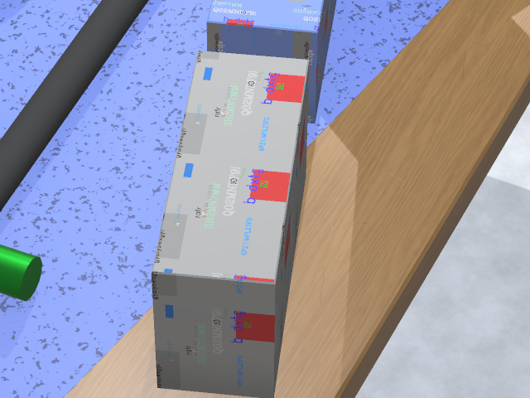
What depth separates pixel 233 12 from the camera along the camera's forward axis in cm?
122.8

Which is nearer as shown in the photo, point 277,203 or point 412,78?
point 277,203

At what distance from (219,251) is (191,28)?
11.86 inches

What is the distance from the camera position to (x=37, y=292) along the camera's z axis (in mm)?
1175

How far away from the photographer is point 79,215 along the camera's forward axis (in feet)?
3.993

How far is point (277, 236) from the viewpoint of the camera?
42.31 inches

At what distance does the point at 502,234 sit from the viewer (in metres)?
2.039

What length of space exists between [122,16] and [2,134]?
11.5cm

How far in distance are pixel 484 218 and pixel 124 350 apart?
958 millimetres

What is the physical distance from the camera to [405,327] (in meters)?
1.954

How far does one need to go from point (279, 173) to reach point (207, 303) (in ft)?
0.285

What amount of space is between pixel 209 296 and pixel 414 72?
11.86 inches

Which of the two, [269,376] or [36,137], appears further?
[36,137]

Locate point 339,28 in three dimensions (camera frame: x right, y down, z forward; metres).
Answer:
(0.049, -0.111, 1.334)

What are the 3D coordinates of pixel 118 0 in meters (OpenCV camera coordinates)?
(-0.094, -0.128, 1.314)

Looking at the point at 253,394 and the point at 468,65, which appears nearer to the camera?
the point at 253,394

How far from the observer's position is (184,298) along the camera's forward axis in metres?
1.069

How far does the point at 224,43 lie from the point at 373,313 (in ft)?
0.635

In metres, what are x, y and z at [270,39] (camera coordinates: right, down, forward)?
(0.003, -0.096, 1.226)

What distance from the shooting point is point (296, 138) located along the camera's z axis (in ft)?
3.694

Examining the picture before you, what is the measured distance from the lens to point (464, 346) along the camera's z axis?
1938mm
